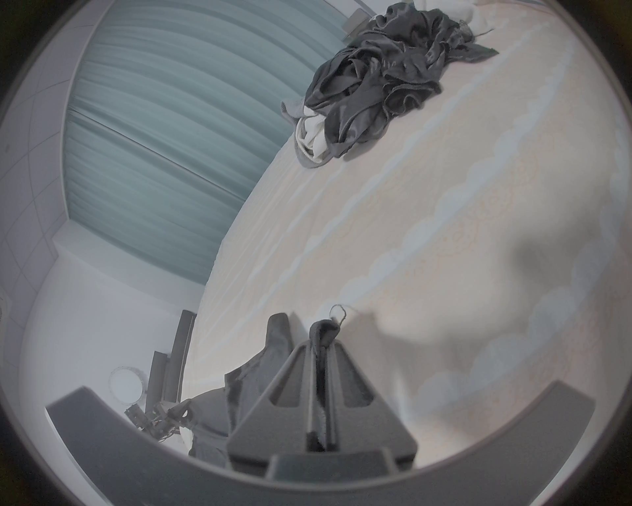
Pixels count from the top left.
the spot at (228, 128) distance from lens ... 41.2 in
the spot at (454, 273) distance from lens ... 2.8 in
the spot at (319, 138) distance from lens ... 8.7 in
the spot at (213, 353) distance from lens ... 13.3 in
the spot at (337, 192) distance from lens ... 7.4 in
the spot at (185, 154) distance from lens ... 43.2 in
